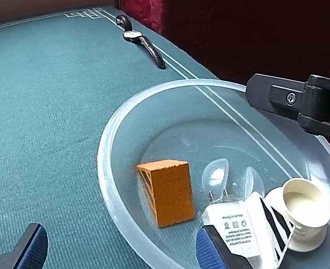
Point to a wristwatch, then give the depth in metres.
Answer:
(141, 42), 0.389 metres

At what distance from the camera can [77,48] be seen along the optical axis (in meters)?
0.378

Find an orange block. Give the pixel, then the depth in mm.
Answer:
(167, 191), 189 mm

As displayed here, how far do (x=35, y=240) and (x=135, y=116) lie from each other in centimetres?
15.7

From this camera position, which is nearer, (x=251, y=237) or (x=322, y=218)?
(x=251, y=237)

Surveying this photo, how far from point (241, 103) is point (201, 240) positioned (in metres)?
0.219

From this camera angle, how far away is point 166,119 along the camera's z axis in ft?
0.877

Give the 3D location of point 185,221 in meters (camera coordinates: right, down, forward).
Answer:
(0.016, 0.064, 0.194)

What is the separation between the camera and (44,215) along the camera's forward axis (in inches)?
6.91

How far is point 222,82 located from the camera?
0.288 m

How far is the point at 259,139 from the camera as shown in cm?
28.3

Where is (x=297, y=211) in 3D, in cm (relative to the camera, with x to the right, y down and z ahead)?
(11.4, 6.1, 20.1)

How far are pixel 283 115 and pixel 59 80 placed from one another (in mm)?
268

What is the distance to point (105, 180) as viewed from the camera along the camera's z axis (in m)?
0.170

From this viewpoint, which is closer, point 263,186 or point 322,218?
point 322,218

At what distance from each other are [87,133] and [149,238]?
0.119 m

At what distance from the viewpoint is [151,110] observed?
252 millimetres

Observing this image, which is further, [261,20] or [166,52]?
[261,20]

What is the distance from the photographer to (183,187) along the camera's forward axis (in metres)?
0.193
